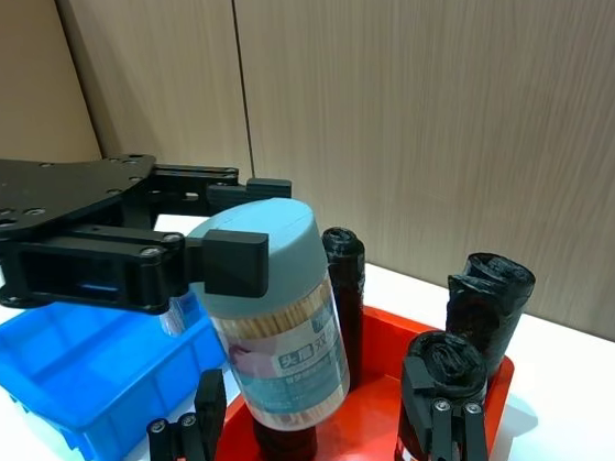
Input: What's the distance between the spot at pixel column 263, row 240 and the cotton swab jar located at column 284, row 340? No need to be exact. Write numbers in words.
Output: five centimetres
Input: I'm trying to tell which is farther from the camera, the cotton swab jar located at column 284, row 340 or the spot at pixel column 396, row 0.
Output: the spot at pixel column 396, row 0
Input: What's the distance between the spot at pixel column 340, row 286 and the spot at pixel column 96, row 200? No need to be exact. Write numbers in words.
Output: twenty-four centimetres
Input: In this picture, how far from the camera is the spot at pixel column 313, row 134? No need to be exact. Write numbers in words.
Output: fifty-seven centimetres
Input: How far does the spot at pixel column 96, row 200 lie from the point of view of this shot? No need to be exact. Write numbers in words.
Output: fourteen centimetres
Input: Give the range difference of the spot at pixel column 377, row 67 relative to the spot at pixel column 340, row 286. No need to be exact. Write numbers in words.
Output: thirteen centimetres
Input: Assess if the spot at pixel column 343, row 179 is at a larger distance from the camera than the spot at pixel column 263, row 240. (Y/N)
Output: Y
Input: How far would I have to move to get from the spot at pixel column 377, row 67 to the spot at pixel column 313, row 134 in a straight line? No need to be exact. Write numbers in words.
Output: twelve centimetres
